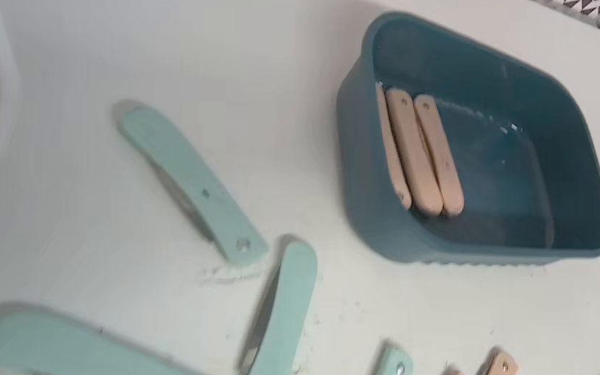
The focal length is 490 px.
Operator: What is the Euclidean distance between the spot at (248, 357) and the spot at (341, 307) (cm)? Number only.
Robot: 6.5
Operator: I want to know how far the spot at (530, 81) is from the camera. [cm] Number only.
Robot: 40.2
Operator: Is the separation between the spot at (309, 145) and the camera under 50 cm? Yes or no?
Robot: yes
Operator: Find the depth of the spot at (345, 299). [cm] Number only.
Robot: 32.1
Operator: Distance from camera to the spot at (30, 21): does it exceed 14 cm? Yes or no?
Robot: yes
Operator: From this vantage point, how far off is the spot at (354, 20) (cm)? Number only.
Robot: 41.5
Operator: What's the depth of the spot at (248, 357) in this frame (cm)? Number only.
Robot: 28.2
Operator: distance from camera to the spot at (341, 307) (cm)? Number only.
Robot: 31.8
